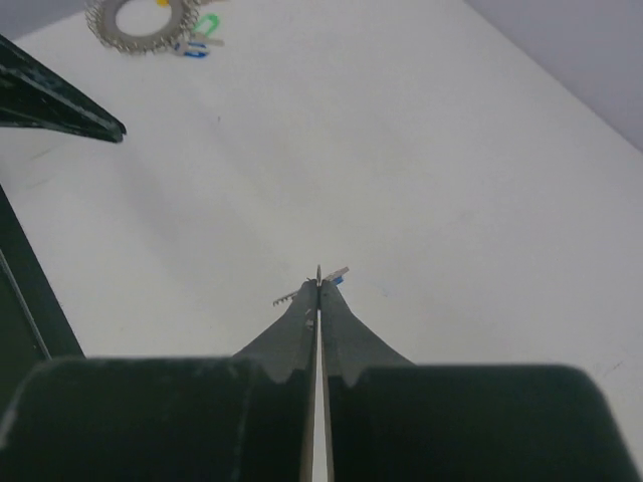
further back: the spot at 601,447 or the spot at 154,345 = the spot at 154,345
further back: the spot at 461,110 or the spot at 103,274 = the spot at 461,110
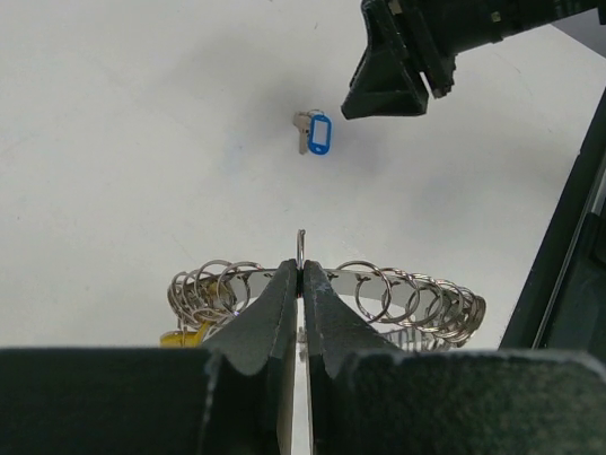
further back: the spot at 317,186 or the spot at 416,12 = the spot at 317,186
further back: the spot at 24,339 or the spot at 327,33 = the spot at 327,33
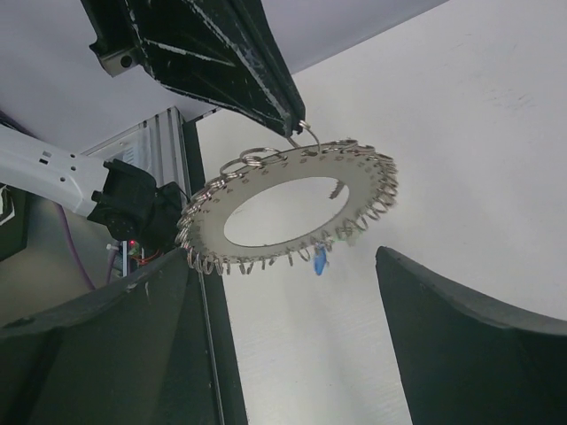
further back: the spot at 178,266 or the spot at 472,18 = the spot at 472,18
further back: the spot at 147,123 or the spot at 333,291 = the spot at 147,123
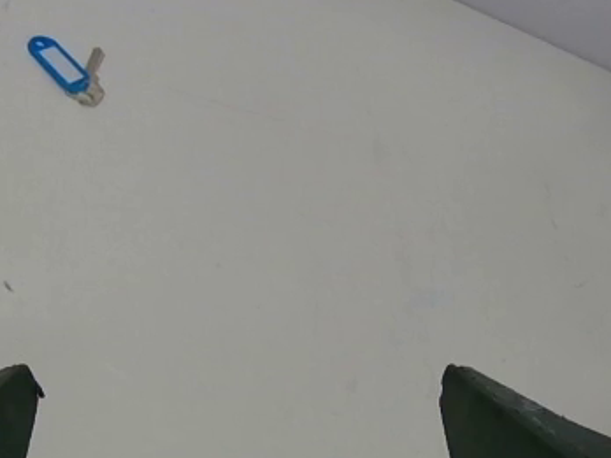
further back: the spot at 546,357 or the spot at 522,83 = the spot at 522,83
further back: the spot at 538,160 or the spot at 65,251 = the spot at 538,160
